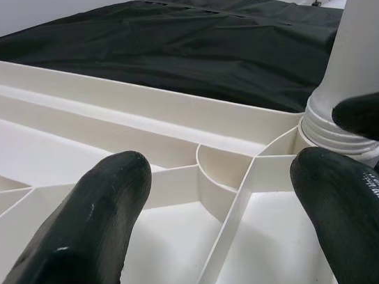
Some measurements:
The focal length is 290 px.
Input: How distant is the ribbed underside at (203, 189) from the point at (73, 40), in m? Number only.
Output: 0.363
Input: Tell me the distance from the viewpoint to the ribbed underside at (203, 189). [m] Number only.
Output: 0.169
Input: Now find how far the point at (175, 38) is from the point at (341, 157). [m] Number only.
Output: 0.368
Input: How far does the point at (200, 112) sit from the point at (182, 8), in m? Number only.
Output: 0.395
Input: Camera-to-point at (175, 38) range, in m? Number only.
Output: 0.406
